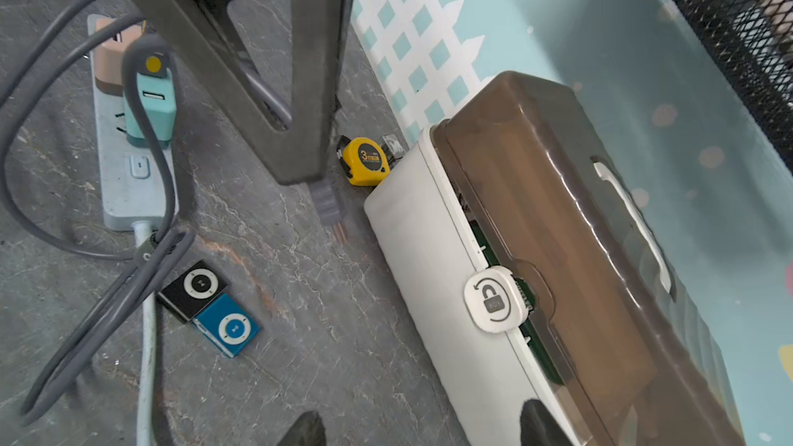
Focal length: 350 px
Q: From the wrist camera's view, on which side of the gripper, left or right, could another object sit while sharing the teal charger at [151, 108]'s side? Return JSON.
A: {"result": "left"}
Q: If the camera pans left, will the teal charger at [151, 108] drift toward the middle of the frame? Return JSON.
A: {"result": "yes"}
Q: To slide the power strip at [130, 194] away from the centre of the photo, which side of it should you push on, right or left? Return JSON.
A: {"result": "right"}
Q: If you were moving the power strip at [130, 194] instead, would you move it left or right, as the camera sees it, to put it dead centre? Return JSON.
A: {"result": "right"}
